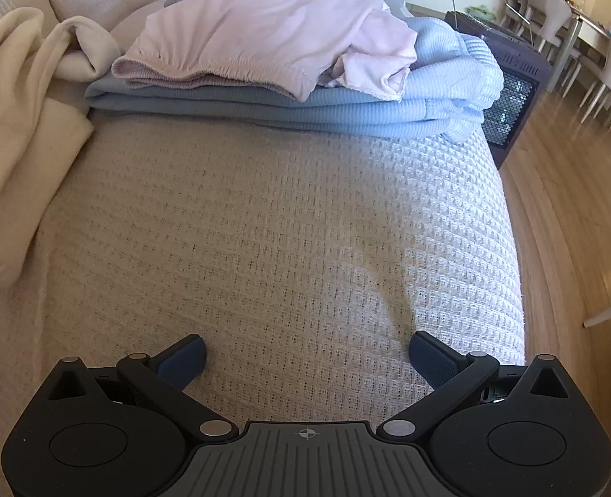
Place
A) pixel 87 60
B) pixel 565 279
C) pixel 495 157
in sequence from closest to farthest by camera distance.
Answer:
1. pixel 87 60
2. pixel 565 279
3. pixel 495 157

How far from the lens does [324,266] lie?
0.532 feet

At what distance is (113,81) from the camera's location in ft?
0.644

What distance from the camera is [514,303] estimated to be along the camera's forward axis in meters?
0.174

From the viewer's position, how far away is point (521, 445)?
3.9cm

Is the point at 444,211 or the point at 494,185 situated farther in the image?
the point at 494,185

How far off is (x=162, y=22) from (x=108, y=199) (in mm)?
157

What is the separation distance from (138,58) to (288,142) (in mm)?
132

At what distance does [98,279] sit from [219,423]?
0.481 feet

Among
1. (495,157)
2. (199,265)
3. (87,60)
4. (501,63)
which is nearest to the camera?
(199,265)

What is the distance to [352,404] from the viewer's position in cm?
12.9

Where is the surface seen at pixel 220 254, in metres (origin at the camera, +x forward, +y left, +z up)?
(0.166, 0.047, -0.003)

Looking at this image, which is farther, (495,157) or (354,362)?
(495,157)

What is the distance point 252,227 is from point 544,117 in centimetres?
190.3

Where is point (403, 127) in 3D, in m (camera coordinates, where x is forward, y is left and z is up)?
(0.196, -0.067, 0.084)

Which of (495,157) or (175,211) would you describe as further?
(495,157)

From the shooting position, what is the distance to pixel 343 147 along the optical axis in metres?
0.202

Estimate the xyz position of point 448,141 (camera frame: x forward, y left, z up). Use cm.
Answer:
(22.0, -11.4, 8.6)

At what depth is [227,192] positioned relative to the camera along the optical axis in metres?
0.186

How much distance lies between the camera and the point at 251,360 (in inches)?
5.46

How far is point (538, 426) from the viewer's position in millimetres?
43

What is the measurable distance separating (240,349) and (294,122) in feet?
0.495

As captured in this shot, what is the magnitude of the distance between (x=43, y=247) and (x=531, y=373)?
10.80 inches
